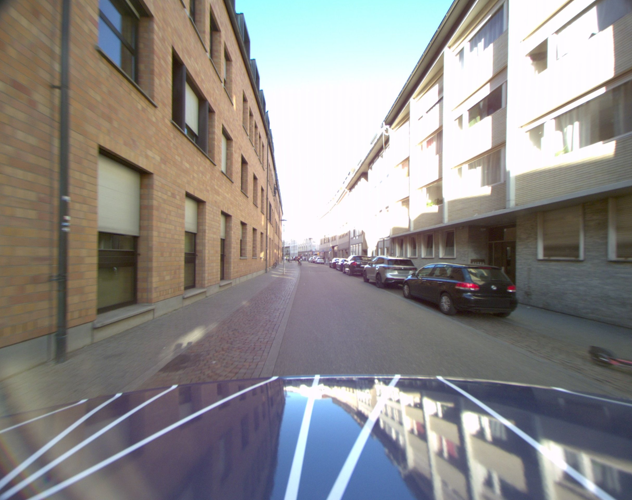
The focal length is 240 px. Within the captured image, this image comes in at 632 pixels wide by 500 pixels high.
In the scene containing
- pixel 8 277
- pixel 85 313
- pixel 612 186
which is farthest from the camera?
pixel 612 186

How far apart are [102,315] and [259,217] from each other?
14.4 meters

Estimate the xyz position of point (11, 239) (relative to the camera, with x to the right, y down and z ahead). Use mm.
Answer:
(-3909, -128, 3074)

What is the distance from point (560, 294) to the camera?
6778mm

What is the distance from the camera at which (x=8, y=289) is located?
3.03 m

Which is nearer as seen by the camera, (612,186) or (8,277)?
(8,277)

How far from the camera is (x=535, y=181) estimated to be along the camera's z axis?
7154 mm

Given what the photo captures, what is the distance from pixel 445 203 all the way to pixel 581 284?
599 cm

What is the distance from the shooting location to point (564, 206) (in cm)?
610

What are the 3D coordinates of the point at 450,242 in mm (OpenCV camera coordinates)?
(8489, -435, 14985)

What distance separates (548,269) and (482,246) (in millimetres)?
3623

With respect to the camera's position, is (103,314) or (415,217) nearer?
(103,314)

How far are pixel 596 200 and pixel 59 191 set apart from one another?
405 inches

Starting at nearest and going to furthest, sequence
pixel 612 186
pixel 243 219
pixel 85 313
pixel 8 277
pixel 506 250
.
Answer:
pixel 8 277
pixel 85 313
pixel 612 186
pixel 506 250
pixel 243 219

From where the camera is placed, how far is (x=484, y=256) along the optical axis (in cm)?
1072

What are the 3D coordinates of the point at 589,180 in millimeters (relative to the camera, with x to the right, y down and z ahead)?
(6777, -1721, 5875)

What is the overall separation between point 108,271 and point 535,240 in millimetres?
11783

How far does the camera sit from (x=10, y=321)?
3.04 meters

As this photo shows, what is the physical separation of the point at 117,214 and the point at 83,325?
233 cm

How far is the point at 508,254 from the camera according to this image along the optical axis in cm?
1165

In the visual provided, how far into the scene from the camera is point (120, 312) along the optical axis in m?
5.27

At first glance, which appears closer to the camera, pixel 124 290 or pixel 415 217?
pixel 124 290

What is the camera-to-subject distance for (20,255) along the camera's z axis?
3155mm
